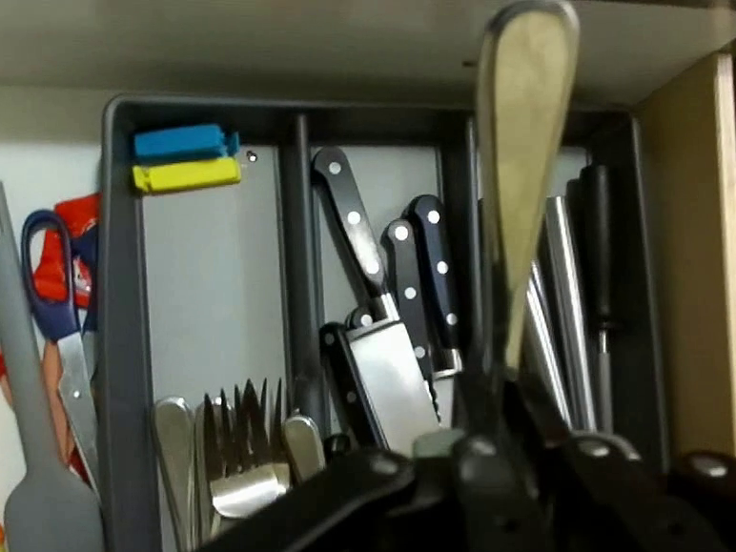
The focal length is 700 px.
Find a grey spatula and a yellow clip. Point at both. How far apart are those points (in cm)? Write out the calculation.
Grey spatula: pixel (54, 525), depth ≈ 41.7 cm
Yellow clip: pixel (207, 173), depth ≈ 43.4 cm
Gap in the image plane ≈ 23.2 cm
Depth gap = 43.4 − 41.7 = 1.7 cm
Distance = √(gap in the image plane² + depth gap²) = √(23.2² + 1.7²) = 23.3 cm
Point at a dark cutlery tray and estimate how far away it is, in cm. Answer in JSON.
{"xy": [288, 125], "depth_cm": 43.7}
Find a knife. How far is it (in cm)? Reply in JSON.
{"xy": [423, 213], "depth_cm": 45.7}
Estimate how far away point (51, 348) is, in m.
0.427
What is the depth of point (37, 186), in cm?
43.4
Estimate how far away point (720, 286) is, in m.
0.427
